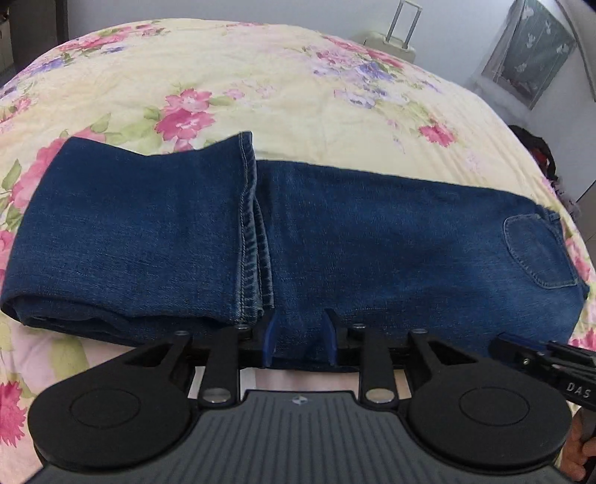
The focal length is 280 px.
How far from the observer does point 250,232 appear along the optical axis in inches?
7.71

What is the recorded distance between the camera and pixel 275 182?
253 mm

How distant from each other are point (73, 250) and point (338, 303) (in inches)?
7.52

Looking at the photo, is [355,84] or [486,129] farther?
[486,129]

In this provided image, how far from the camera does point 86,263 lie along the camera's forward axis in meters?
0.141

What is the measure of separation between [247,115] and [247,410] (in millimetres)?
352

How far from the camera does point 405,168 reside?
13.68 inches

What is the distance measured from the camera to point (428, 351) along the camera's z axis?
7.8 centimetres

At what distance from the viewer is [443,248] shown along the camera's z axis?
26.6cm

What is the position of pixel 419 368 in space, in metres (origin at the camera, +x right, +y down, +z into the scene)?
(0.039, 0.039, 0.077)

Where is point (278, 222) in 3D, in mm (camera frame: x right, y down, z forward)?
(-17, -21, 228)

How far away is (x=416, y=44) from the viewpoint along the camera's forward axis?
4.789 feet

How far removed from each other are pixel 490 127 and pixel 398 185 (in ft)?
1.919

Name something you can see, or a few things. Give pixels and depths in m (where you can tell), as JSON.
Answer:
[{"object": "cream suitcase", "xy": [394, 40], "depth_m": 1.402}, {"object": "back pocket", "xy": [536, 253], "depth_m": 0.307}, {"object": "curtained window", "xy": [532, 56]}, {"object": "floral bedspread", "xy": [260, 82], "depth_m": 0.398}]

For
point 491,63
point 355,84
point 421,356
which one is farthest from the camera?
point 491,63

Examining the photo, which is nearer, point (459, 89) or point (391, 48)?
point (459, 89)

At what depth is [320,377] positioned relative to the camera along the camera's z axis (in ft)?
0.575

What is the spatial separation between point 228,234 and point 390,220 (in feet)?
0.529
